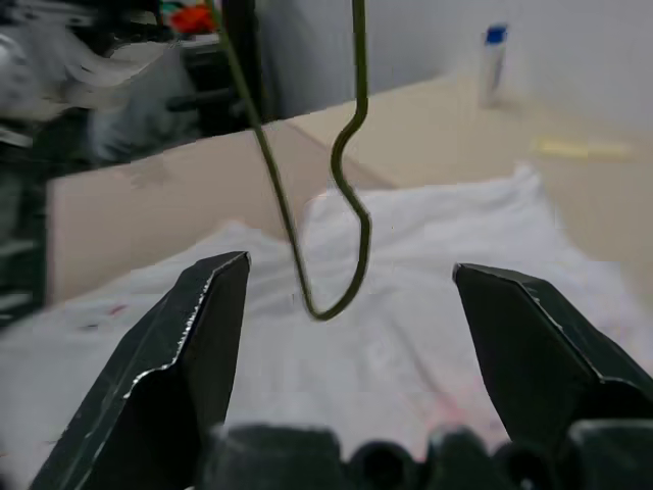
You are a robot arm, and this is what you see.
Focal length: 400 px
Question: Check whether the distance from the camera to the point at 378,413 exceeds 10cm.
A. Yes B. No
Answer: A

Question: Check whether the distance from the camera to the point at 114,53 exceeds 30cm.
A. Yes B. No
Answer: B

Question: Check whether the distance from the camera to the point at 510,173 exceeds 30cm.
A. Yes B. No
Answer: A

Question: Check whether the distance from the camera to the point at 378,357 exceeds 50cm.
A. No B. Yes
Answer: A

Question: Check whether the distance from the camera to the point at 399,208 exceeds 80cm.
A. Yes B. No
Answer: B

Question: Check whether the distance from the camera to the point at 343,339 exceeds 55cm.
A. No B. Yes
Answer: A

